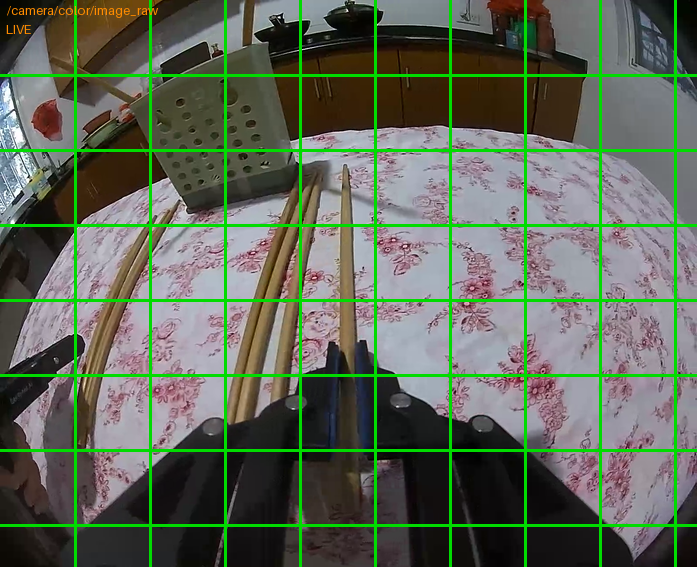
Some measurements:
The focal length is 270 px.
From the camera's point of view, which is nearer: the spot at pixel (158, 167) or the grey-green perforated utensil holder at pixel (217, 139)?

The grey-green perforated utensil holder at pixel (217, 139)

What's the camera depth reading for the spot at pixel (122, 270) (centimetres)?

21.0 cm

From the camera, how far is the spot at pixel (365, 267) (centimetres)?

16.8 cm

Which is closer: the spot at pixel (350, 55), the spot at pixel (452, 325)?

The spot at pixel (452, 325)

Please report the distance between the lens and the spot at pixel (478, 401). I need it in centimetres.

10.7 cm

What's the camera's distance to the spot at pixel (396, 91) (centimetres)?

104.7 cm

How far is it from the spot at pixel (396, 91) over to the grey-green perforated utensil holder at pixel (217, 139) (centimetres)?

123.3 cm

